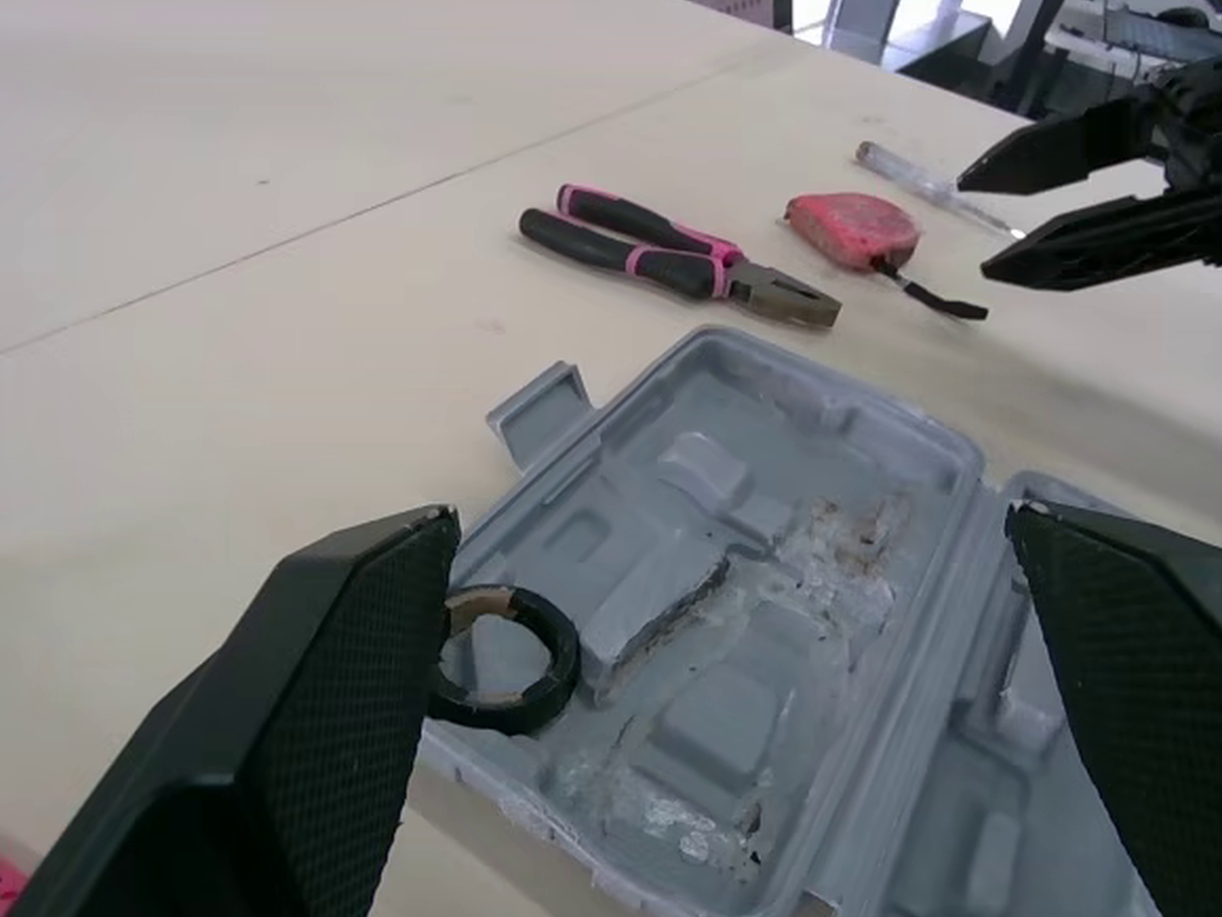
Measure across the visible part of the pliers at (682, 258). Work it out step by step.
Real size ≈ 15.1 cm
Endpoints: (539, 209), (838, 311)
Apparent size = √((838 - 539)² + (311 - 209)²) = 316 px
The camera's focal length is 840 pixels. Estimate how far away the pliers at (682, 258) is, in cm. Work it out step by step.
Distance from the camera = focal length × real size / apparent size = 840 × 15.1 / 316 = 40.1 cm
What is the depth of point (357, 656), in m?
0.073
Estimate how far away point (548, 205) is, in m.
0.433
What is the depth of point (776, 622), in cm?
24.3
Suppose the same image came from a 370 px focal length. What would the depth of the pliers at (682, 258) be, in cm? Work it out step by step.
Distance from the camera = focal length × real size / apparent size = 370 × 15.1 / 316 = 17.7 cm
